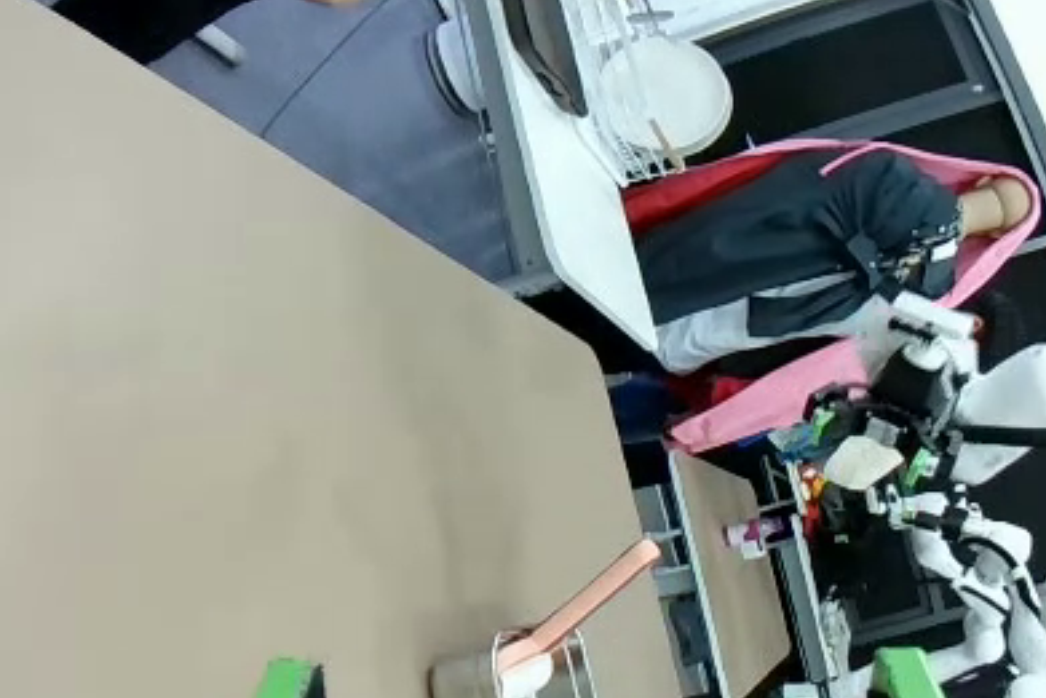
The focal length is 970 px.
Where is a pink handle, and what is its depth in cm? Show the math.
Location: (568, 619)
Endpoints: (499, 670), (656, 546)
Span in the image = √((656 − 499)² + (670 − 546)²) = 200 px
Real span ≈ 13.5 cm
Depth = focal length × real span ÷ span in the image = 970 × 13.5 ÷ 200 = 65.5 cm
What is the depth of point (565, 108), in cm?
155.9
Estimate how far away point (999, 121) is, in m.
4.682
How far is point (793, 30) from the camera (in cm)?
497.7
